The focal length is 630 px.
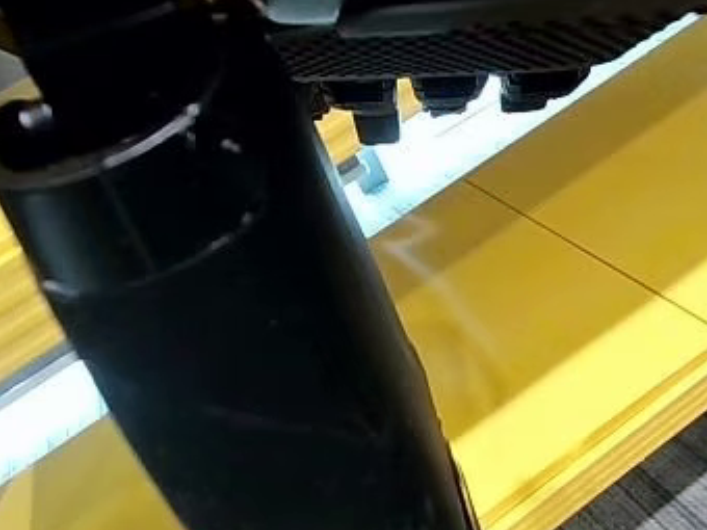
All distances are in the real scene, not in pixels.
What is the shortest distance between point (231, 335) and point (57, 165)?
0.023 meters

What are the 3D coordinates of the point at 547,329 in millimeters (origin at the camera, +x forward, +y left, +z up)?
(576, -183, -59)

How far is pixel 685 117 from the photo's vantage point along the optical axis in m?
0.708

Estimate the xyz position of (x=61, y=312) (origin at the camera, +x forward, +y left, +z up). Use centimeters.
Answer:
(6.3, 2.9, -0.5)

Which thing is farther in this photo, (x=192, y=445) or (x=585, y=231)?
(x=585, y=231)

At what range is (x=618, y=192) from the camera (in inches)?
26.30

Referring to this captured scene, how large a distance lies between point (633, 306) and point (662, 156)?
0.732 feet

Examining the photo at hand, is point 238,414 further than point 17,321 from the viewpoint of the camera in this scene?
No

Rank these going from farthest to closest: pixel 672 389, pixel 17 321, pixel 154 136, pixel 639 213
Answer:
pixel 639 213 → pixel 672 389 → pixel 17 321 → pixel 154 136

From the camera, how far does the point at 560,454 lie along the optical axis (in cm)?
48.6

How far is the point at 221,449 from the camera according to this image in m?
0.068

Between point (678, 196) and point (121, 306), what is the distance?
67.0 centimetres

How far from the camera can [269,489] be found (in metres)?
0.070

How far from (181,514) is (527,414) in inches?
19.26

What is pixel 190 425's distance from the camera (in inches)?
2.62

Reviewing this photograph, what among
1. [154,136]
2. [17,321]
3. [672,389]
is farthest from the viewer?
[672,389]

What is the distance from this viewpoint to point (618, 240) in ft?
2.026

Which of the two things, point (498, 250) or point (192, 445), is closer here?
point (192, 445)

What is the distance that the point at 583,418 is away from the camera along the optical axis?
0.497 metres

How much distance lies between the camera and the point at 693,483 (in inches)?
23.78

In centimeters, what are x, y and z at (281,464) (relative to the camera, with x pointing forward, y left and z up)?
(6.9, 0.8, -2.2)

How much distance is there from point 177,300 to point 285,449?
2.1 cm
